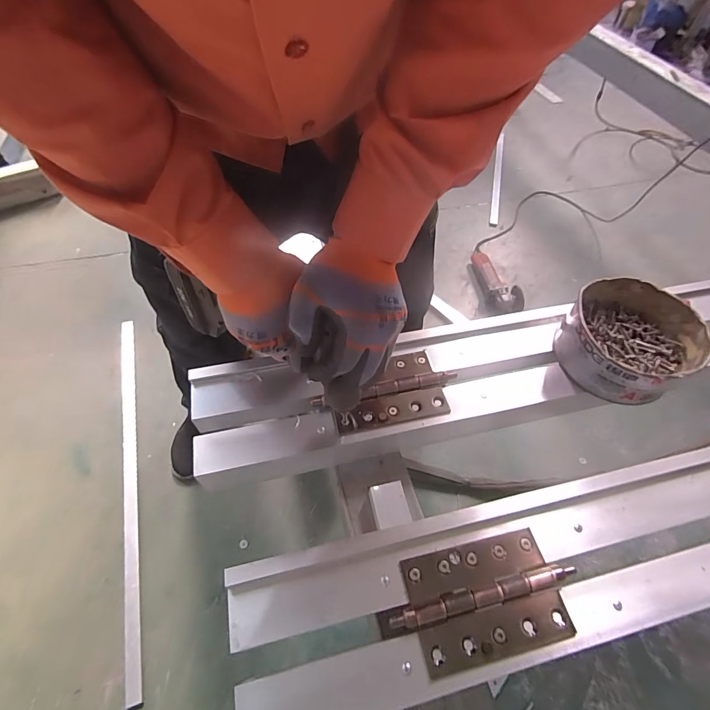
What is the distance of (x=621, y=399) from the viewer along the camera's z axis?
1.716ft

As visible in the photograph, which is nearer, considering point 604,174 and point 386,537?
point 386,537

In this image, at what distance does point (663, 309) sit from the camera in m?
0.557

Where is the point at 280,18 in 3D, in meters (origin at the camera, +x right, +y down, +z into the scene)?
(-0.035, -0.158, 0.185)

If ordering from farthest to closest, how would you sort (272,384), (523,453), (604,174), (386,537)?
(604,174) > (523,453) > (272,384) > (386,537)

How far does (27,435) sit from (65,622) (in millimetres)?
525

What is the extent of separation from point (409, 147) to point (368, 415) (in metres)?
0.315

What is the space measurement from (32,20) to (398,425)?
45.5 centimetres

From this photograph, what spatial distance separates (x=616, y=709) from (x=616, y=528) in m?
0.724

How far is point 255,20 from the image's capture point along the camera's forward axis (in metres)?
0.183

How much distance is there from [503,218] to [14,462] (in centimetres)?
195.7

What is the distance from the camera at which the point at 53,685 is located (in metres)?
0.793

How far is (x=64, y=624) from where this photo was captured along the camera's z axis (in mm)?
850

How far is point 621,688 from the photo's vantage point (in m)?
0.849

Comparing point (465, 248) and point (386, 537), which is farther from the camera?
point (465, 248)

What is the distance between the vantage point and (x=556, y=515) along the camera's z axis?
0.450 metres

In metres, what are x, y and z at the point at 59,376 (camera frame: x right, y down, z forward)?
(-0.915, 0.067, 1.216)

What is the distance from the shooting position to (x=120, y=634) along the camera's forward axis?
832 mm

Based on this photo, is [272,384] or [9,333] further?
[9,333]

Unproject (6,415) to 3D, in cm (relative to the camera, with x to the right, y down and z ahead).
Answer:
(-100.9, 17.7, 114.0)

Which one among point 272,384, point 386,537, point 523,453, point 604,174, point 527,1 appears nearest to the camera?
point 527,1

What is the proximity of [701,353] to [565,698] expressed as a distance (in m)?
0.798

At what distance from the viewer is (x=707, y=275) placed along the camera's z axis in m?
1.812
